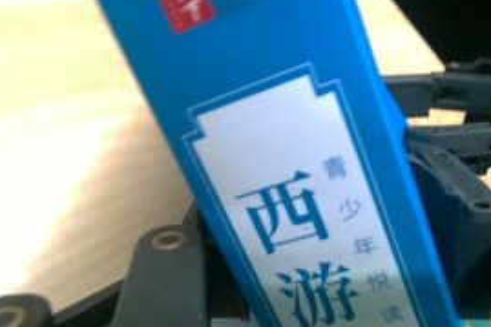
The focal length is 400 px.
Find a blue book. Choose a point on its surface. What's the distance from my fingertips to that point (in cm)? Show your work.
Where the fingertips would meet: at (326, 178), depth ≈ 11.4 cm
Blue book: at (229, 4), depth ≈ 5.7 cm
Ahead = object depth − fingertip depth = 5.7 − 11.4 = -5.7 cm
Right of the fingertips ≈ -1.9 cm
Down from the fingertips ≈ -2.9 cm
Total distance = √(ahead² + right² + down²) = √((-5.7)² + (-1.9)² + (-2.9)²) = 6.7 cm
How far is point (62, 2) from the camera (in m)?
0.19
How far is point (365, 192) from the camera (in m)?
0.07
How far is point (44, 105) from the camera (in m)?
0.16
